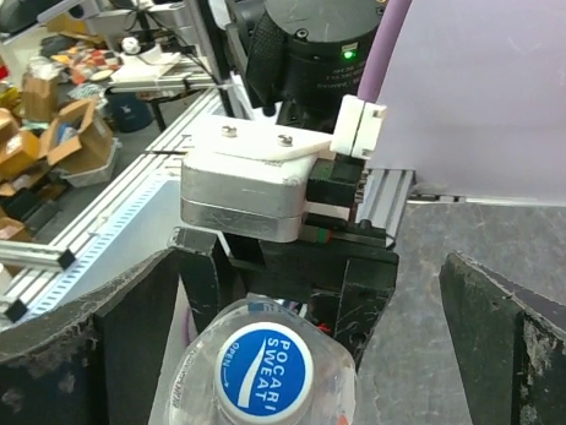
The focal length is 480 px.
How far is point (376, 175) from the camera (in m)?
0.819
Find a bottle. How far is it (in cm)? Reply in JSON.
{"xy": [261, 406], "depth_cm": 14.2}
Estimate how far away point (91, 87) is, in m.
3.179
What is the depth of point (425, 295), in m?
0.600
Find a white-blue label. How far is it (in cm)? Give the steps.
Position in the image: (264, 365)
Edges: (263, 330), (263, 415)
Size in the image = 415 - 330 = 85 px
Actual size ≈ 2.5 cm
Depth = focal length · actual size / size in the image = 480 · 2.5 / 85 = 14.1 cm
